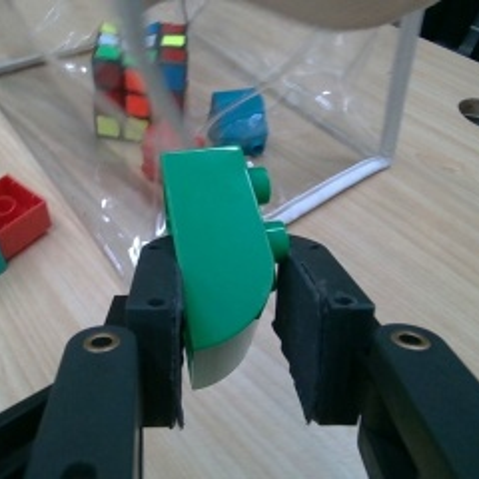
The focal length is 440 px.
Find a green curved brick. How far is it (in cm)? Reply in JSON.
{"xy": [218, 248], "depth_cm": 9.3}
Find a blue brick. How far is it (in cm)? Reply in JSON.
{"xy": [236, 120], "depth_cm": 29.5}
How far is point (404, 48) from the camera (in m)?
0.243
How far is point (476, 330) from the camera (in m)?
0.213
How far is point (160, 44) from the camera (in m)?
0.265
